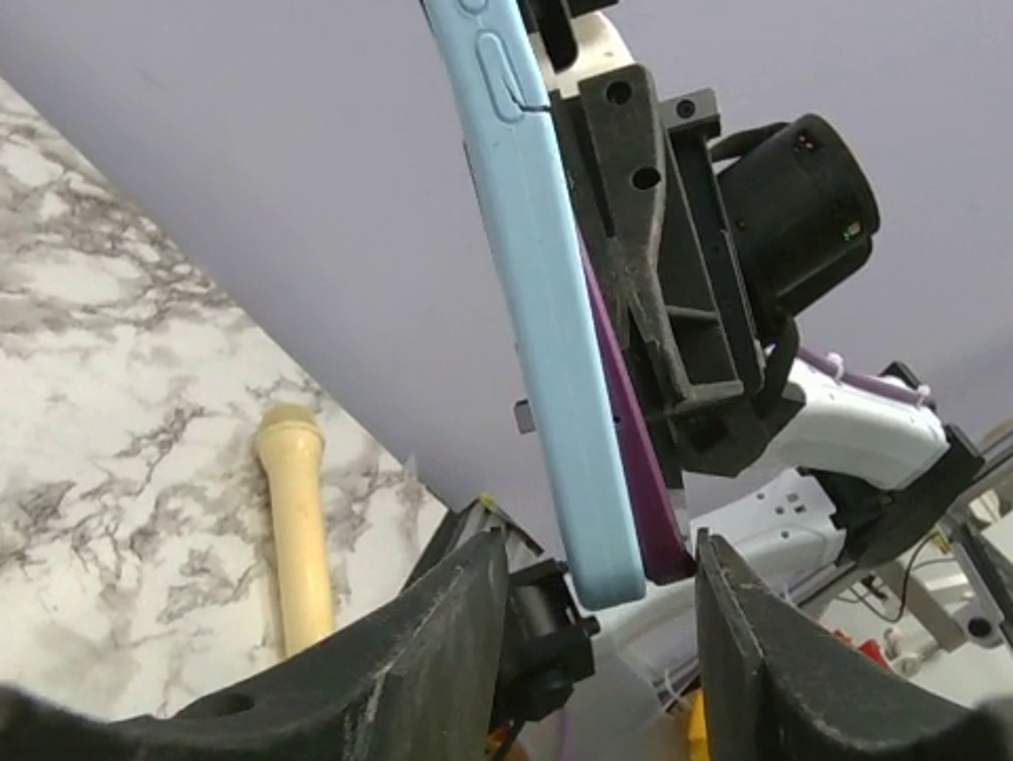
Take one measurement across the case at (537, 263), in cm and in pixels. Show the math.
Real size: about 1.2 cm
Edges: (500, 273), (579, 252)
Size in the image = sqrt((579 - 500)^2 + (273 - 252)^2) = 82 px
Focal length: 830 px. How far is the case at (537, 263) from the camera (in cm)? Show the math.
Depth = focal length * real size / size in the image = 830 * 1.2 / 82 = 12.1 cm
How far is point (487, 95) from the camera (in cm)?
12.0
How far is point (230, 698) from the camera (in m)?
0.078
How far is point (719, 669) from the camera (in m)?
0.088
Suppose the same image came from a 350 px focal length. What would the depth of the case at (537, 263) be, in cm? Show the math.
Depth = focal length * real size / size in the image = 350 * 1.2 / 82 = 5.1 cm
